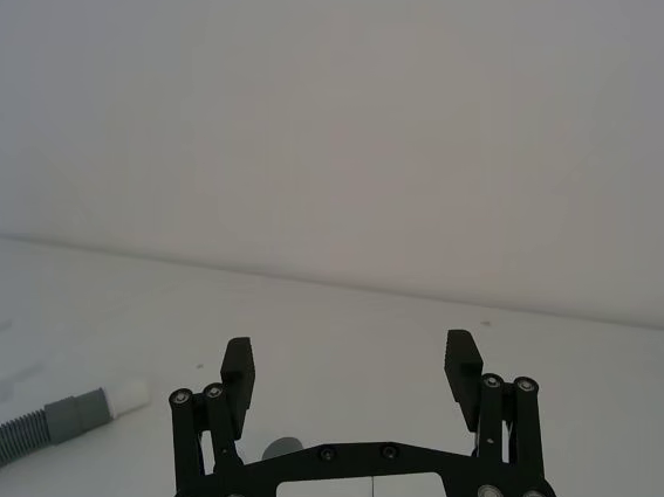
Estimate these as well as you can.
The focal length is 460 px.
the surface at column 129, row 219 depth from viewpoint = 56 cm.
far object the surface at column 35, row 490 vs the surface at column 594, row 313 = The surface at column 594, row 313.
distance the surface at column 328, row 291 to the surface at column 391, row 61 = 24 cm.
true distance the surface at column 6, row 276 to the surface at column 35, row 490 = 32 cm.
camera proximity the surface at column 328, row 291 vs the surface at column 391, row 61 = The surface at column 391, row 61.
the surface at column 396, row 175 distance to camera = 46 cm.
